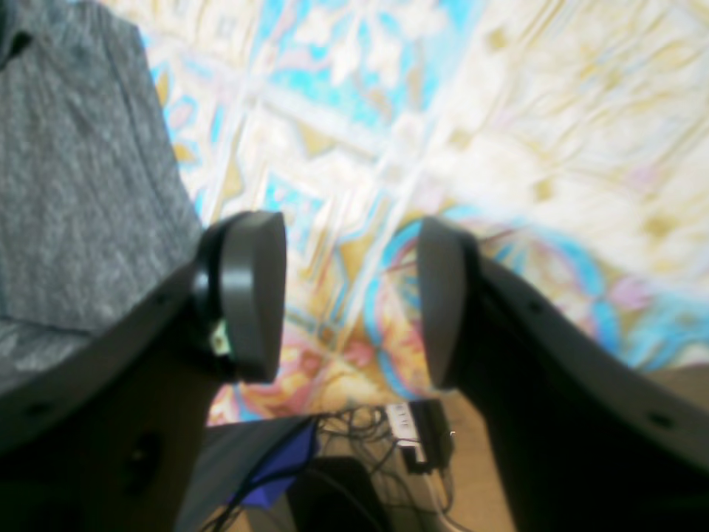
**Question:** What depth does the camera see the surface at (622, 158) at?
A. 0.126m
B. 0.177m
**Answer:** A

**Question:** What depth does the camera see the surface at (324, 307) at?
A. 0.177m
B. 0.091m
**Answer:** A

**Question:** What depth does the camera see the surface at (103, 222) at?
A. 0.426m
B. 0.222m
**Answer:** B

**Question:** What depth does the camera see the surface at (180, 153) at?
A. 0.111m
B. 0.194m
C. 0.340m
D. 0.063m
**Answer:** B

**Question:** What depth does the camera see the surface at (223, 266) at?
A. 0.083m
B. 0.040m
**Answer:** A

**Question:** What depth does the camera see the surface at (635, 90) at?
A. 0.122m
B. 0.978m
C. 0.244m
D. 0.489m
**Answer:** A

